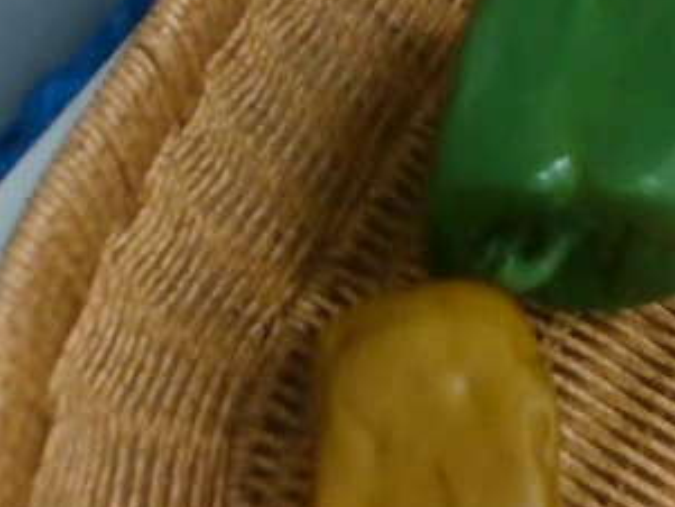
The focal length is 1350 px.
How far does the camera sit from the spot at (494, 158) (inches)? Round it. 11 inches
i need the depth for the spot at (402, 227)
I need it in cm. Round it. 35 centimetres
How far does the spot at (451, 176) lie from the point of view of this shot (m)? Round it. 0.30 metres
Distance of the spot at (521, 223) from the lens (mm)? 299 millimetres
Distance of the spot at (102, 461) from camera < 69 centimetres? Yes
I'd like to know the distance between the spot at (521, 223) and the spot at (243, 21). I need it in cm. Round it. 8 centimetres
